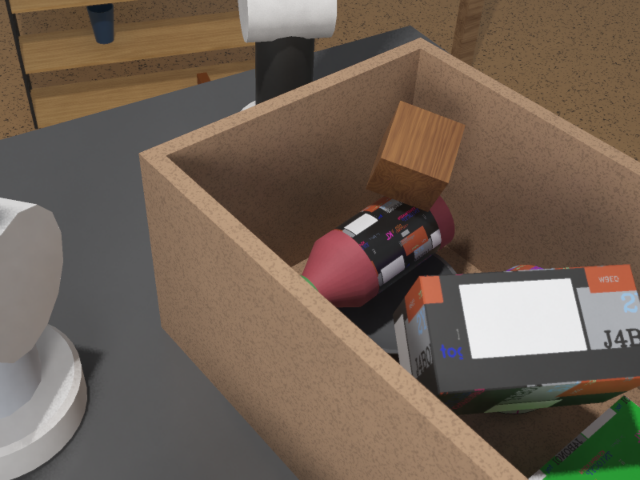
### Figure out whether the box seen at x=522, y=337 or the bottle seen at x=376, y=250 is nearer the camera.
the box

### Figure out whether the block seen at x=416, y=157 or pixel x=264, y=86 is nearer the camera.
the block seen at x=416, y=157

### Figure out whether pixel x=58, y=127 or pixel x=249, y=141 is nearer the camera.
pixel x=249, y=141

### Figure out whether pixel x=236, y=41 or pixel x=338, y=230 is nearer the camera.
pixel x=338, y=230

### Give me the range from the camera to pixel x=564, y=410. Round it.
60 centimeters

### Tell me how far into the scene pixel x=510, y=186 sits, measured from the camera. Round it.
63 centimeters

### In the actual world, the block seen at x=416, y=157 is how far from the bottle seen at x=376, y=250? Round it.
7 centimeters

